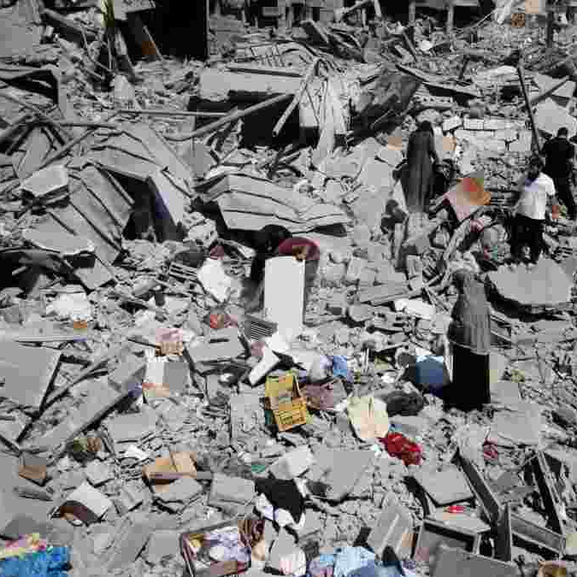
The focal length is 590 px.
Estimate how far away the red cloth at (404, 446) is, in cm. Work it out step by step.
Opposite edges: (382, 438), (420, 461)
Physical size: about 40.1 cm
Size in the image = sqrt((420 - 382)^2 + (461 - 438)^2) = 44 px
Depth = focal length * physical size / size in the image = 590 * 40.1 / 44 = 537.7 cm
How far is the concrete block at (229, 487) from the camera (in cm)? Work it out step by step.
Opposite edges: (210, 486), (255, 492)
Physical size: about 37.7 cm
Size in the image = sqrt((255 - 210)^2 + (492 - 486)^2) = 45 px
Depth = focal length * physical size / size in the image = 590 * 37.7 / 45 = 494.3 cm
